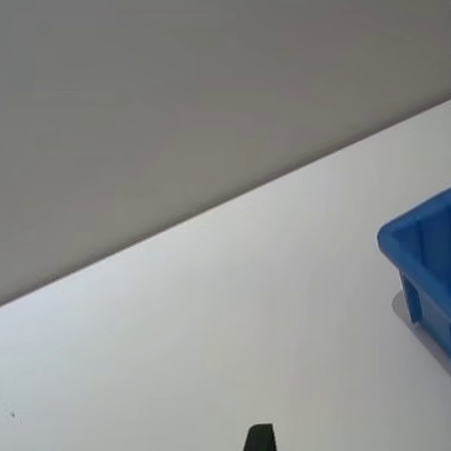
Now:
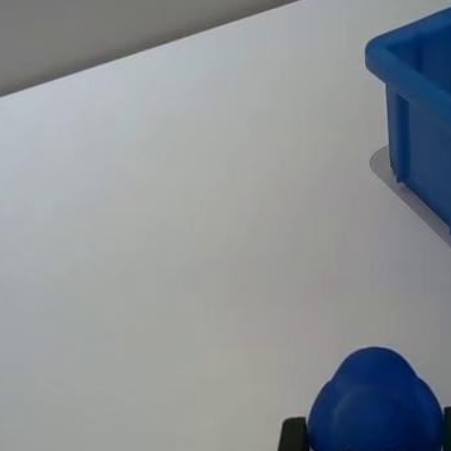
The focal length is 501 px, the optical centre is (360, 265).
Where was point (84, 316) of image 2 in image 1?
[177, 441]
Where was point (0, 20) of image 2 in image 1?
[116, 201]
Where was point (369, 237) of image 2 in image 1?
[390, 372]
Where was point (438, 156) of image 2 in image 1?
[436, 315]
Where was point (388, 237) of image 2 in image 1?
[405, 372]
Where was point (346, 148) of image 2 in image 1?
[374, 292]
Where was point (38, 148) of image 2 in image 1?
[142, 300]
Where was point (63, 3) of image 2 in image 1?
[159, 182]
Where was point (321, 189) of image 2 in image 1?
[353, 329]
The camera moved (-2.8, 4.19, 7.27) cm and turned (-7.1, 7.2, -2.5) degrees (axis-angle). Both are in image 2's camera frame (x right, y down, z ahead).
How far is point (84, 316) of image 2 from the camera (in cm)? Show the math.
Same point in image 1: (177, 441)
Lens distortion: small
With the camera's turn undone = (177, 441) rotated by (7.1, -7.2, 2.5) degrees = (103, 372)
Disparity in y = 372 − 316 = 56 px
Pixels from centre = 372 − 265 = 107 px
Depth = (focal length × move down − pixels from centre × move ahead) ÷ disparity = (501 × 4.19 − 107 × 7.27) ÷ 56 = (2099.19 − 777.89) ÷ 56 = 1321.3 ÷ 56 = 23.6 cm
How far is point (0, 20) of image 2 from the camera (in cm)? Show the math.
Same point in image 1: (116, 201)
Lens distortion: too large to triangulate
Depth ≈ 32.6 cm
